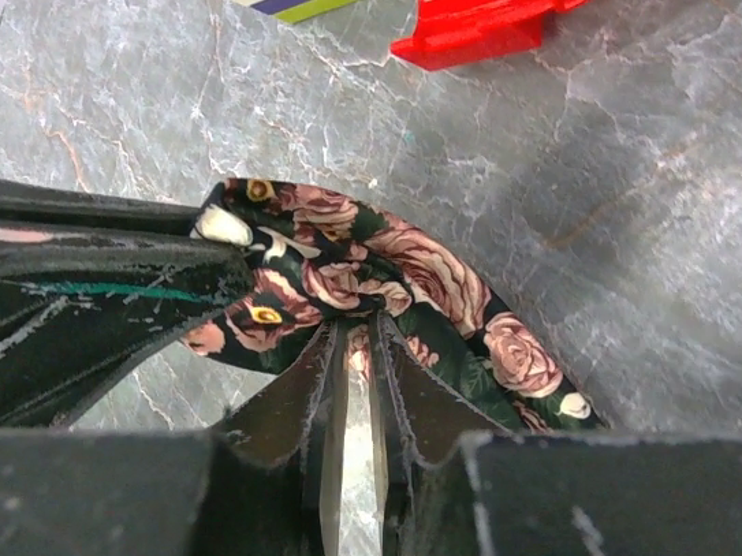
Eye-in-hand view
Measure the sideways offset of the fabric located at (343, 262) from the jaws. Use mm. Left by 3 millimetres.
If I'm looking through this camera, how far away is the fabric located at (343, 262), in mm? ~137 millimetres.
